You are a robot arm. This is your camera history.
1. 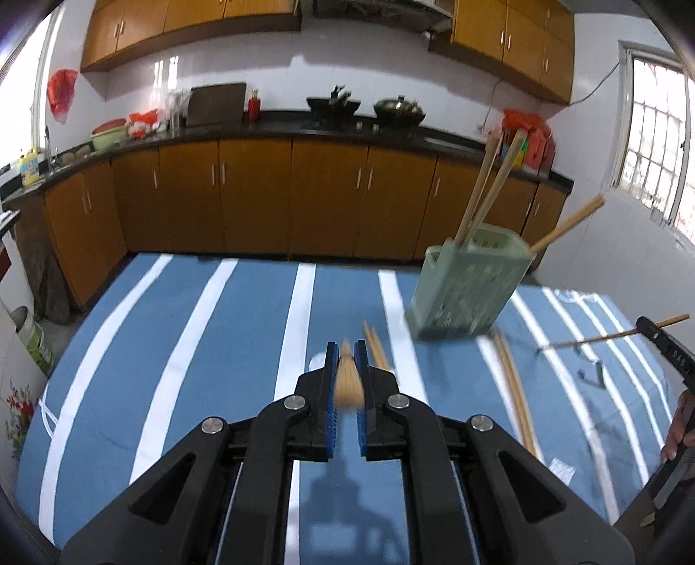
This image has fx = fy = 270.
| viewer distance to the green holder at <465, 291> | 0.3 meters |
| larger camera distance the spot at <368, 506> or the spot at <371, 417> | the spot at <368, 506> |
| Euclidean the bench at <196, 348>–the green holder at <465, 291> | 0.3 meters |
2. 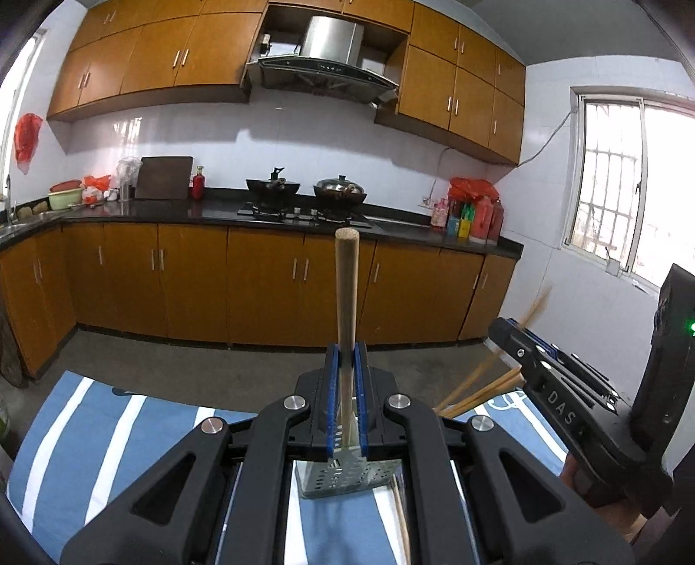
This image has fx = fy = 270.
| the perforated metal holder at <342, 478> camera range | 0.3 meters |
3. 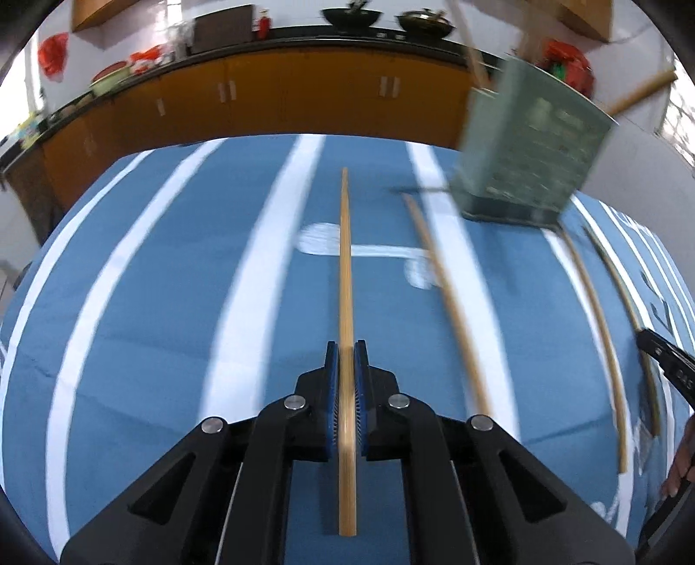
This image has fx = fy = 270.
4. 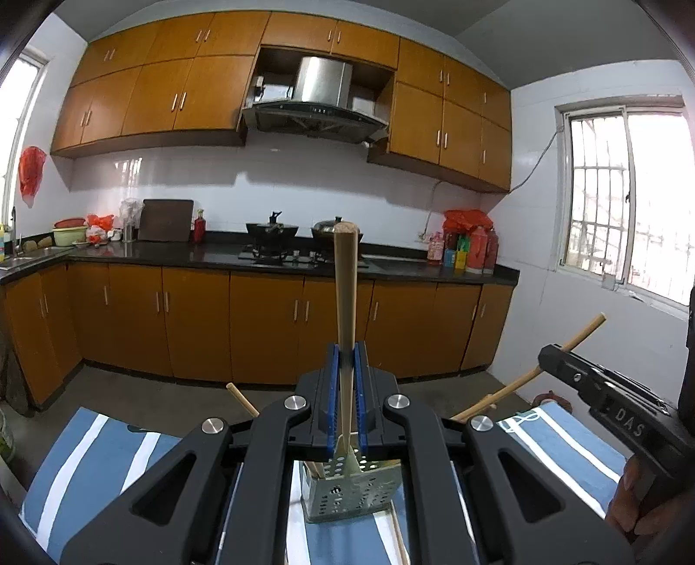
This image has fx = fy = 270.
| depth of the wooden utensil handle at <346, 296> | 0.1 meters |
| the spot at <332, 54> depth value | 1.3 meters |
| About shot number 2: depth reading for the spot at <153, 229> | 1.1 meters |
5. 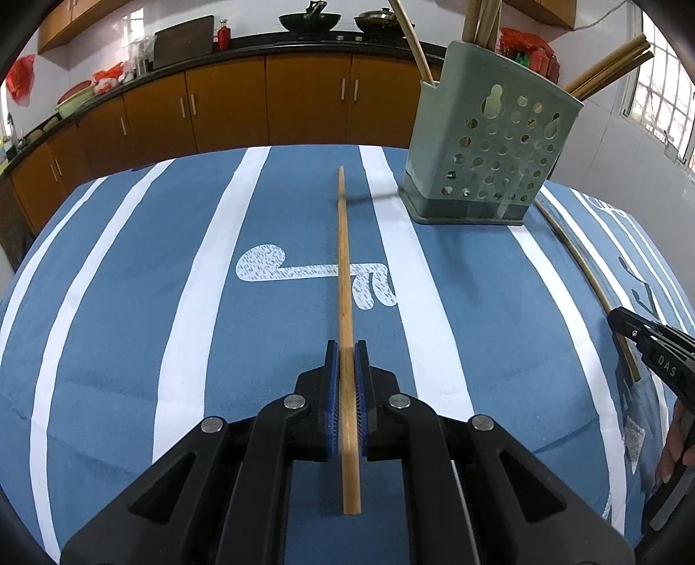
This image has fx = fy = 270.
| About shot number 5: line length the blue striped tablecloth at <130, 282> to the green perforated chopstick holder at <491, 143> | 0.3 meters |
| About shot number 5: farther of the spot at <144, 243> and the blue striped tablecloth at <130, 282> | the spot at <144, 243> |
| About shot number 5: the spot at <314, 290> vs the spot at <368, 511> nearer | the spot at <368, 511> |
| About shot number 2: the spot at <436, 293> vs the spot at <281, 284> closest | the spot at <281, 284> |
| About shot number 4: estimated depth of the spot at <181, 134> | 1.2 meters |
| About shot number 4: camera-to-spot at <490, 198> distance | 2.1 meters |
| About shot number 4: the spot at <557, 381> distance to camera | 1.3 meters |
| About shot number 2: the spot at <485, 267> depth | 1.7 meters |
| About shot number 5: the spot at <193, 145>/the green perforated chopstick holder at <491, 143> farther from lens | the spot at <193, 145> |
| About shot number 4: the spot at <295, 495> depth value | 0.3 meters |
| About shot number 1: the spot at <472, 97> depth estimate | 1.5 meters |
